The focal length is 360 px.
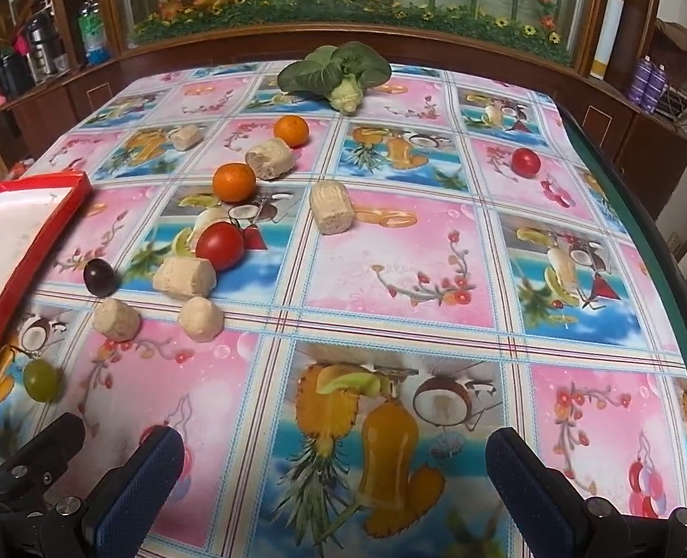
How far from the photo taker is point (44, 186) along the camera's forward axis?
0.293m

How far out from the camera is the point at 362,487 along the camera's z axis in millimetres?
148

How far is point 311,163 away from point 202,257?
0.504 ft

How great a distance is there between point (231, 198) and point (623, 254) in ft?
1.176

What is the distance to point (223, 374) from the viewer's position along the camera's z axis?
7.33 inches

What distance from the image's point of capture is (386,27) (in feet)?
3.274

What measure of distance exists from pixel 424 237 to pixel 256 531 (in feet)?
0.720

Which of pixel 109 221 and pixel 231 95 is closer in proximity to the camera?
pixel 109 221

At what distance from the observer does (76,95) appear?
40.17 inches

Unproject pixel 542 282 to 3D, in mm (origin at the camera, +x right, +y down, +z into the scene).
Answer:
(148, -1, 241)

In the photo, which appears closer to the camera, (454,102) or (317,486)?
(317,486)

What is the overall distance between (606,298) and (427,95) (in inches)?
14.23

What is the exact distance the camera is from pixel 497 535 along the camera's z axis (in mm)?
128

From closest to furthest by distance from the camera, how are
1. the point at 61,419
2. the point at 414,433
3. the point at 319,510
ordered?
the point at 61,419 → the point at 319,510 → the point at 414,433

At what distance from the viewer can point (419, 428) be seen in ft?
0.556

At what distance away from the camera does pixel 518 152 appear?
325 millimetres

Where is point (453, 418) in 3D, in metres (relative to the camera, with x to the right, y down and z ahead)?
(0.058, 0.072, 0.173)
